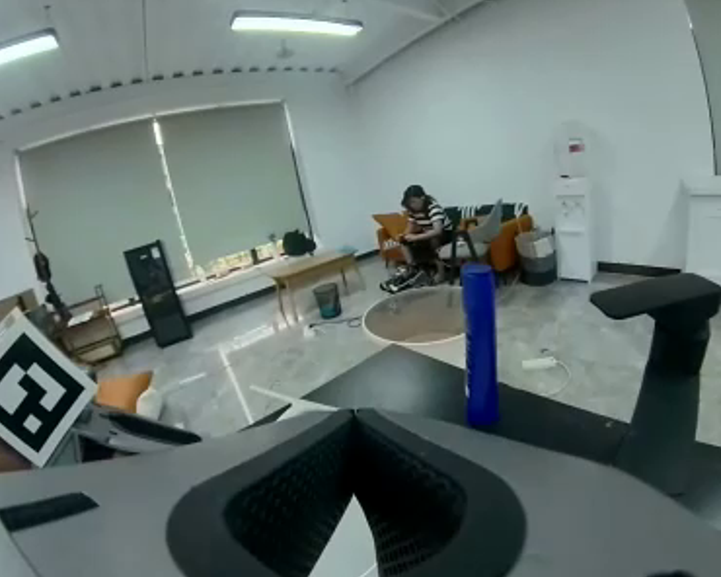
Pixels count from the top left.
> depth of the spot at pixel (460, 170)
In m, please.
around 2.968 metres
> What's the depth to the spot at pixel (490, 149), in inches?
around 102.6 inches
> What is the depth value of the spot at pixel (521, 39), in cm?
around 188.6 centimetres
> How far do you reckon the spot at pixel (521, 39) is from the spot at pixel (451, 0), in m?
around 0.813 metres
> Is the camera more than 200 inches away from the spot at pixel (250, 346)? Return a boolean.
false
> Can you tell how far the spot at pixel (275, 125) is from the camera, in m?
around 3.366 metres
